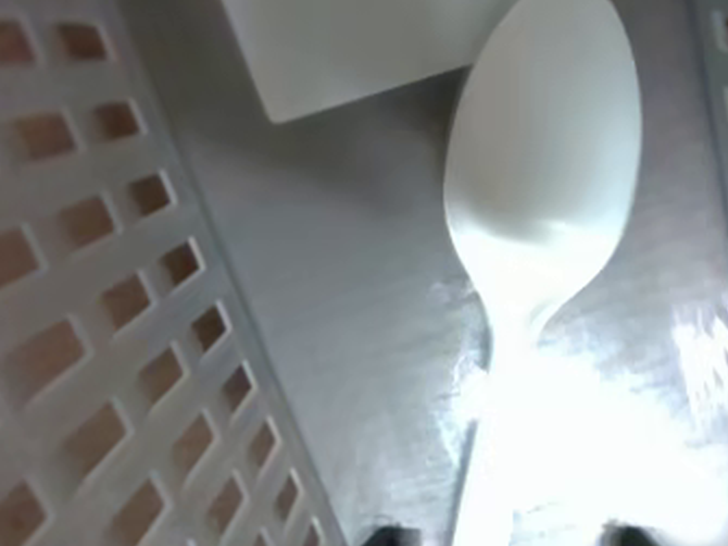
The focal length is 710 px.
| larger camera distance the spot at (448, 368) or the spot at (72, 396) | the spot at (448, 368) |
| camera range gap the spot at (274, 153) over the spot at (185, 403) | 2 cm |
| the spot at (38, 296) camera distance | 10 cm |
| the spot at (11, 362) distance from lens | 10 cm |
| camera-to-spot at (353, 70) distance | 14 cm |
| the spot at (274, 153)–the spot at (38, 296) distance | 6 cm |
